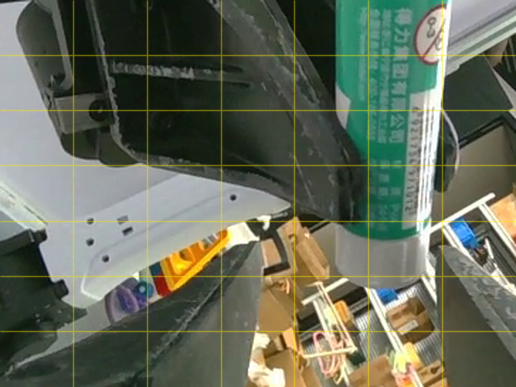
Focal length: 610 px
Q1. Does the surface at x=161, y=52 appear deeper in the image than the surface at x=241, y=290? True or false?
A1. True

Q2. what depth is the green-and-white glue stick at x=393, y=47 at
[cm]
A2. The green-and-white glue stick at x=393, y=47 sits about 9.7 cm away.

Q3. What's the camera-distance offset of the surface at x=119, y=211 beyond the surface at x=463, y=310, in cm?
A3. That's about 42.0 cm.

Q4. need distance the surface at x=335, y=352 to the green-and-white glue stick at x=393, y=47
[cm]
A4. About 416.3 cm.

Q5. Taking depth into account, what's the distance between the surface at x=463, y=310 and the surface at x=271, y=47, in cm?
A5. It's about 6.1 cm.

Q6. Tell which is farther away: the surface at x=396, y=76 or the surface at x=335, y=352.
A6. The surface at x=335, y=352 is deeper.

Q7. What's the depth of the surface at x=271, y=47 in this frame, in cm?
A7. 11.9 cm from the camera.

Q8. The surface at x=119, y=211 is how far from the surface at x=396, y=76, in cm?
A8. Estimated: 43.8 cm.

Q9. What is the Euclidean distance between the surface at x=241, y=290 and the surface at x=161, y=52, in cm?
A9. Best guess: 7.6 cm.

